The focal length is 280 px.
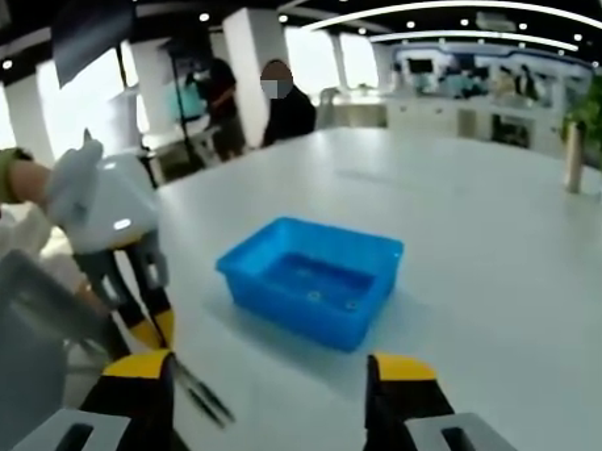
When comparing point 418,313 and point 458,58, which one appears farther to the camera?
point 458,58

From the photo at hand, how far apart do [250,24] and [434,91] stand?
11.478ft

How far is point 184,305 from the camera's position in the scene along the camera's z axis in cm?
30.6

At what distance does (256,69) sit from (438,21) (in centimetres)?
389.3

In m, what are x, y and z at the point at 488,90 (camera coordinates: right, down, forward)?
(3.440, -2.346, 3.733)

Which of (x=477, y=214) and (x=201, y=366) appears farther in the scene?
(x=477, y=214)

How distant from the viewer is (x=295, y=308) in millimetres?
240

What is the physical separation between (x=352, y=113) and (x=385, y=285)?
11.138 feet

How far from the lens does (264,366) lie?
0.741ft

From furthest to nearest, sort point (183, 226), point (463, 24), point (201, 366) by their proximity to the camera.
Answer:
point (463, 24)
point (183, 226)
point (201, 366)

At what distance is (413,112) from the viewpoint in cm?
240.2

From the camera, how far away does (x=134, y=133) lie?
77.4 centimetres

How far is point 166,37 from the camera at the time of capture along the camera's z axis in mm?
3133

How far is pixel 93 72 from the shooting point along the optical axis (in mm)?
2602

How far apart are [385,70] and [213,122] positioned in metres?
4.597

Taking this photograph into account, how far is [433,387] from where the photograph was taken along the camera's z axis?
0.236 feet

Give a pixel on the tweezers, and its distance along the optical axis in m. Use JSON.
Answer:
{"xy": [203, 387], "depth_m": 0.205}

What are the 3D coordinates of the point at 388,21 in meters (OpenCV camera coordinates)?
(1.976, -4.204, 4.497)

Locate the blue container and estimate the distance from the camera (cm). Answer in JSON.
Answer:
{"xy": [312, 278], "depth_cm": 32.8}
